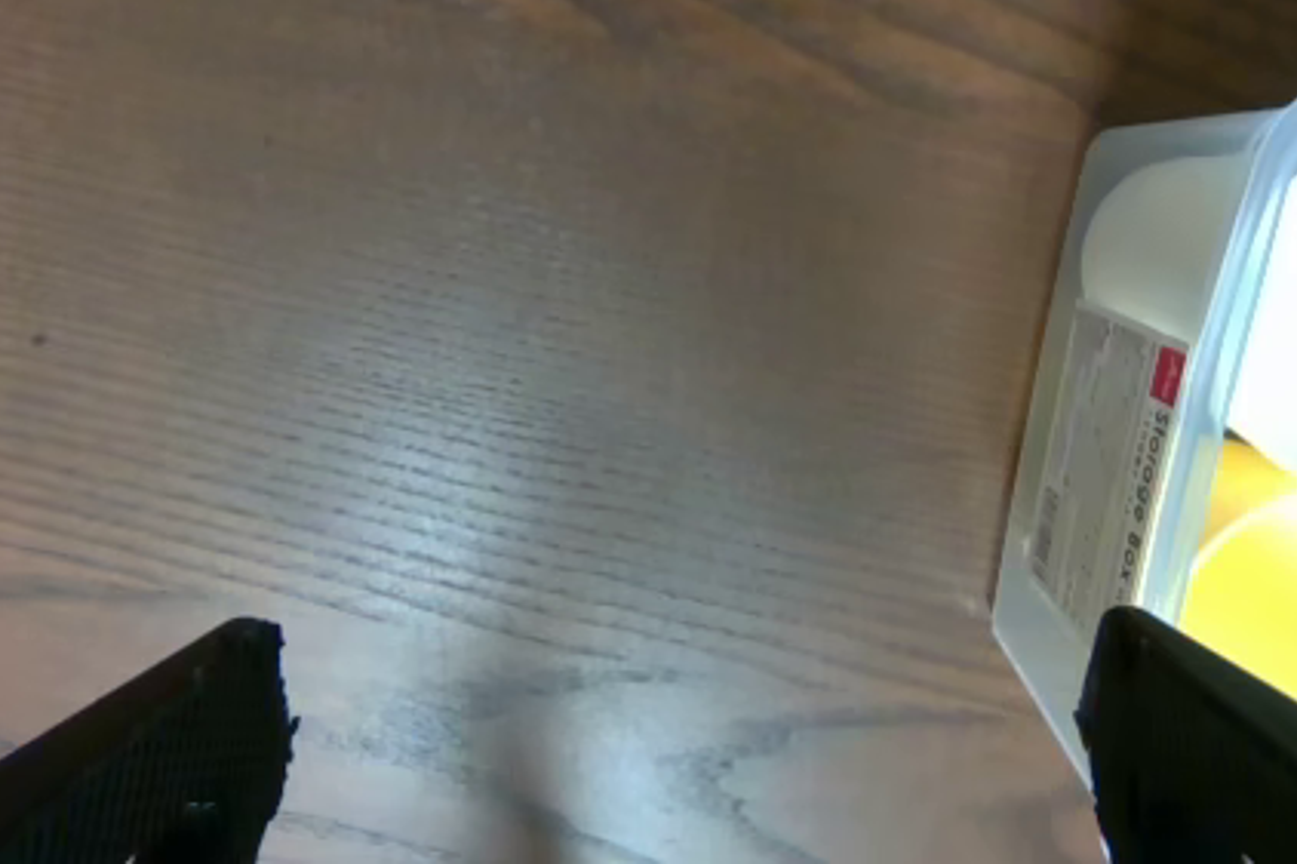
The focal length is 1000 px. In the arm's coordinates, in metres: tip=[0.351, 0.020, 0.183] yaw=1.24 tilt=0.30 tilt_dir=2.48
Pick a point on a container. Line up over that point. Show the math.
Container: at (1138, 484)
Where the gripper would land: (594, 313)
Error right in the image ≈ 0.120 m
Error up in the image ≈ -0.025 m
Image right, in the arm's axes = (cos(yaw), sin(yaw)) = (cos(1.24), sin(1.24)) = (0.325, 0.946)
Image up, in the arm's axes = (-sin(yaw), cos(yaw)) = (-0.946, 0.325)
Move = error right × image right + error up × image up = 0.120 × (0.325, 0.946) + (-0.025) × (-0.946, 0.325) = (0.063, 0.105) m
New position = tip + move = (0.351, 0.020) + (0.063, 0.105) = (0.414, 0.125) m
Distance to move = √(0.063² + 0.105²) = 0.122 m
Already lined up (within 0.02 m)? 0.122 ≥ 0.02, so no
